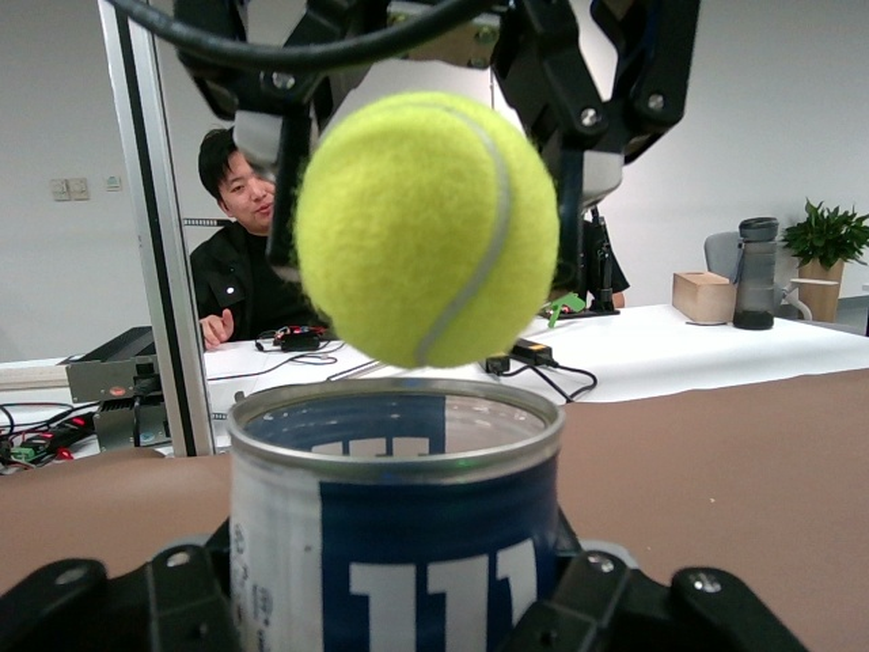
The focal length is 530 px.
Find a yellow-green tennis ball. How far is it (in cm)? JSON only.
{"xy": [427, 213], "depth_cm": 10.0}
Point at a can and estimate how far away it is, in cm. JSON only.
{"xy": [394, 519], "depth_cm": 8.6}
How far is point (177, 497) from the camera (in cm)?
51.7
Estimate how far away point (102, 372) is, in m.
0.667
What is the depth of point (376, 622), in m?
0.087
